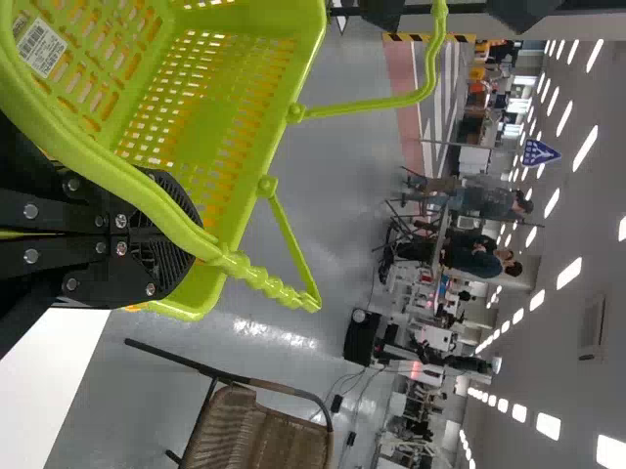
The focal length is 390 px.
Of pixel x=462, y=372 and pixel x=260, y=306, the one nearer the lens is pixel x=260, y=306.
The z-distance from the camera to pixel x=282, y=172 is 2.31m.
Of the pair pixel x=248, y=309 and pixel x=322, y=165, the one farther out is pixel x=322, y=165.
The camera sees pixel x=368, y=255 at a depth of 4.54m.
From the viewpoint of this photo, pixel x=127, y=40 is 0.40m away.
